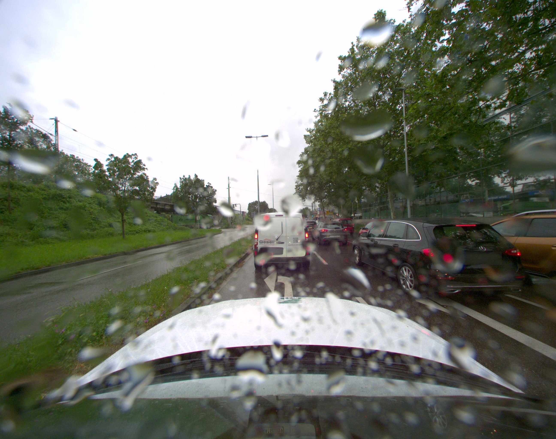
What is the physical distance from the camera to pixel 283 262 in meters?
6.06

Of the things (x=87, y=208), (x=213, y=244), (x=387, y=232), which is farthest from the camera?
(x=87, y=208)

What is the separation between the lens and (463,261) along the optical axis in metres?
3.51

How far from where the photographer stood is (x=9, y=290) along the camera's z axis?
753 cm

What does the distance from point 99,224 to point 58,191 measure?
4.84 m

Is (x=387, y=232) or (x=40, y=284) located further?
(x=40, y=284)

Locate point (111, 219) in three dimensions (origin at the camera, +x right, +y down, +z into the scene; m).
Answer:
(-19.50, 0.14, 23.86)

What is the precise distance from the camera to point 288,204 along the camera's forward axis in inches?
244

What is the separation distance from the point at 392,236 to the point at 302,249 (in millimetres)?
2383

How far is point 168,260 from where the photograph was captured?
9.42 metres

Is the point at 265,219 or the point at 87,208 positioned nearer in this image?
the point at 265,219

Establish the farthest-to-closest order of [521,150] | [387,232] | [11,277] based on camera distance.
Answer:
[521,150], [11,277], [387,232]

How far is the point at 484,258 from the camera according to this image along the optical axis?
3.55 meters

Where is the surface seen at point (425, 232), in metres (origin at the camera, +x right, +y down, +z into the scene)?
(2.67, 0.25, 3.87)

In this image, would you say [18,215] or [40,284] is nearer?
[40,284]

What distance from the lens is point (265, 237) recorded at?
6.16 metres

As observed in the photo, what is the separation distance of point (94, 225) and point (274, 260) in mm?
22725

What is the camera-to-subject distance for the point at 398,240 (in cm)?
460

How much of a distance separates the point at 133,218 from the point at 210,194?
10483mm

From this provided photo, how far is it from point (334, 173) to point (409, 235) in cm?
1658

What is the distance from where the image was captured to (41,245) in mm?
13503

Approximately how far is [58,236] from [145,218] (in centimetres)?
1474

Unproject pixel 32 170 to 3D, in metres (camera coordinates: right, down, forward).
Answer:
(-63.32, -11.98, 52.73)
